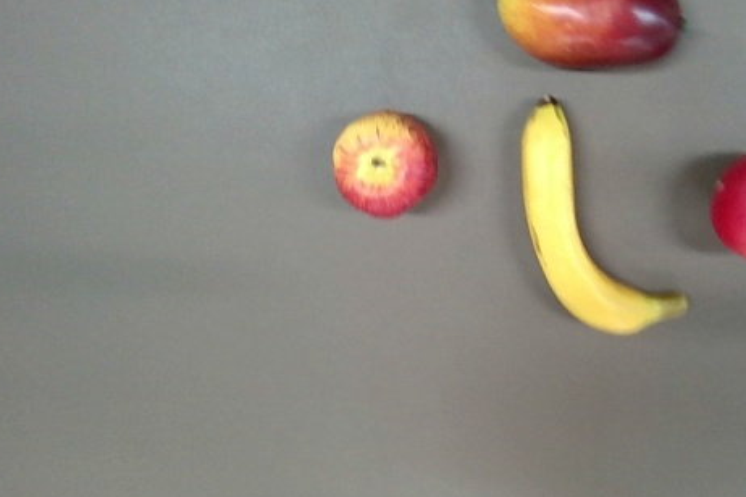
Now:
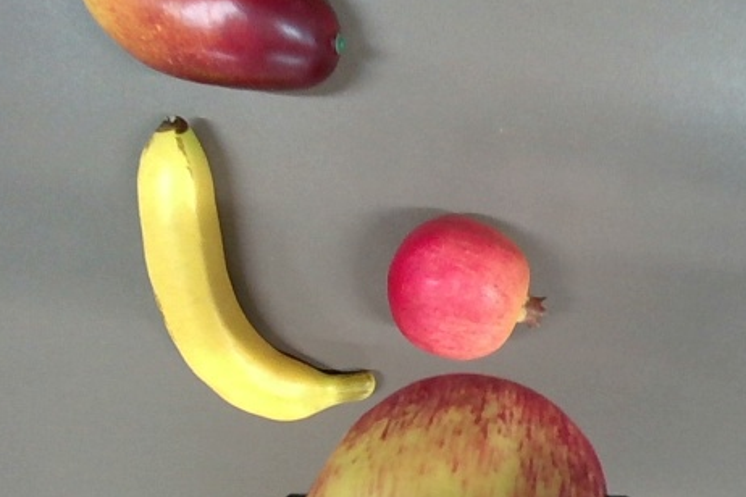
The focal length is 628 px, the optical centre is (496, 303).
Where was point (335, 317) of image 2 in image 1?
[651, 249]
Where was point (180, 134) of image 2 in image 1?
[556, 108]
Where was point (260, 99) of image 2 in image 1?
[603, 78]
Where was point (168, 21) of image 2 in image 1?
[574, 20]
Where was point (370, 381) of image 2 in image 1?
[682, 300]
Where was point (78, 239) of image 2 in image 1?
[459, 201]
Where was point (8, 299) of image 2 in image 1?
[405, 252]
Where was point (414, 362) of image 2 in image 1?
[714, 283]
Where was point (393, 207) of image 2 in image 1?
[702, 154]
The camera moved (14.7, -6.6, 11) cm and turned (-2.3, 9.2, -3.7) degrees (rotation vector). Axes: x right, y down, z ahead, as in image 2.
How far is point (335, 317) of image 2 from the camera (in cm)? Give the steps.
Same point in image 1: (651, 249)
Lens distortion: small
Without the rotation = (651, 249) rotated by (2.3, -9.2, 3.7) degrees = (552, 232)
Shift in x = 552 - 335 = 217 px
Pixels from centre = 552 - 496 = 56 px
Depth = (focal length * move right - pixels from centre * move ahead) / shift = (628 * 14.7 - 56 * 11) / 217 = (9231.6 - 616) / 217 = 8615.6 / 217 = 39.7 cm
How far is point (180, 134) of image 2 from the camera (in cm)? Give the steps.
Same point in image 1: (556, 108)
Lens distortion: small
Without the rotation = (556, 108) rotated by (2.3, -9.2, 3.7) degrees = (469, 82)
Shift in x = 469 - 180 = 289 px
Pixels from centre = 469 - 496 = -27 px
Depth = (focal length * move right - pixels from centre * move ahead) / shift = (628 * 14.7 - (-27) * 11) / 289 = (9231.6 - (-297)) / 289 = 9528.6 / 289 = 33.0 cm
